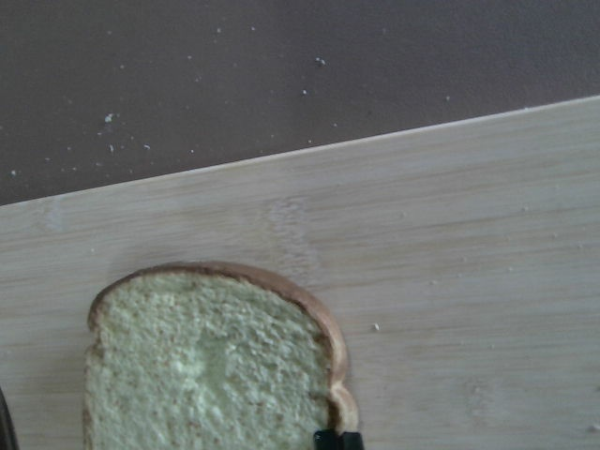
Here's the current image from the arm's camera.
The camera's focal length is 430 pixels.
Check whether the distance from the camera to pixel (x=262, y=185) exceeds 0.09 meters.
yep
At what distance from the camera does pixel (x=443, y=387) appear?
16.4 centimeters
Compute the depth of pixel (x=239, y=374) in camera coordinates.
16.2 centimeters
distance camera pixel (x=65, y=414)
20.5 centimeters
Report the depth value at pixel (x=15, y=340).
20.7 centimeters
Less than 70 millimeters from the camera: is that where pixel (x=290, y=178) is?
nope
